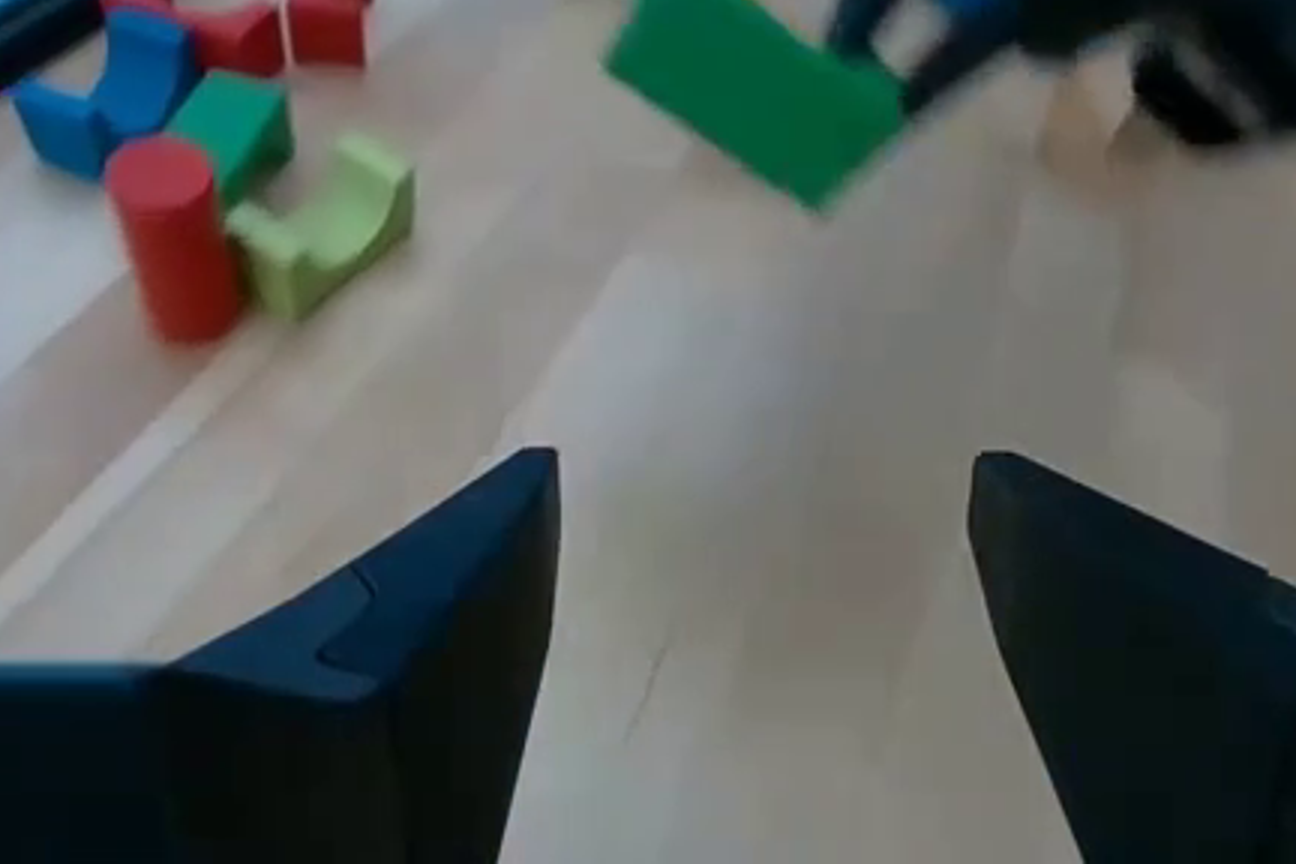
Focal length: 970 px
**Suppose the image were accidentally flipped horizontally. Would the red cylinder at x=160, y=187 then show up to the right or left of the green block at x=796, y=112?**
Right

**Would it be wrong to deny that the red cylinder at x=160, y=187 is to the left of the green block at x=796, y=112, from the camera's perspective?**
Yes

